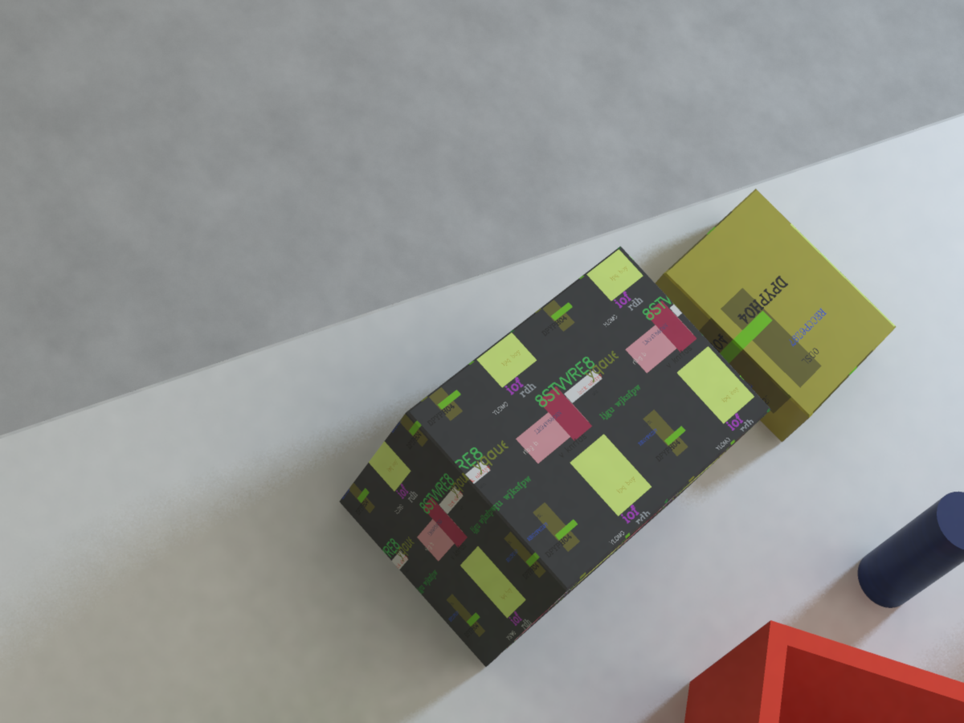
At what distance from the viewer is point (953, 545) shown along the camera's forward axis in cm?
92.5

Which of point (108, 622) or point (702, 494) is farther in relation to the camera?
point (702, 494)

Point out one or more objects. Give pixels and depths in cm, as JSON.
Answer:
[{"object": "cylinder", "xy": [916, 554], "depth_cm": 94.3}]

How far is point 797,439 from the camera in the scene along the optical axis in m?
1.005

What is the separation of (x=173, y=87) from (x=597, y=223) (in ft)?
1.268

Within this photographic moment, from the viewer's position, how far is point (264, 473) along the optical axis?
90.7 cm

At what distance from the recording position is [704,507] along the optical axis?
973mm

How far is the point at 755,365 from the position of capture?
0.982 metres

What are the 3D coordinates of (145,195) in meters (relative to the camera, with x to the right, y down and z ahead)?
(-0.273, -0.135, 1.831)

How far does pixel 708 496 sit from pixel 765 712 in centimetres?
14.6

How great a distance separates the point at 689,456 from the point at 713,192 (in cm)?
118.6

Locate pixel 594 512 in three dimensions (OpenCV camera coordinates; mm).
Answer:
(42, 57, 848)

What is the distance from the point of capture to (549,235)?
1953mm

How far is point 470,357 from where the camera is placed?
3.166 ft

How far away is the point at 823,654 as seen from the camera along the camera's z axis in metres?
0.871

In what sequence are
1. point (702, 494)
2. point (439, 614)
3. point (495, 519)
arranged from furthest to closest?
point (702, 494) → point (439, 614) → point (495, 519)

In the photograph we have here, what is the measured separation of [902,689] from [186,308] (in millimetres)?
1013

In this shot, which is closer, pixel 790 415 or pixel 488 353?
pixel 488 353
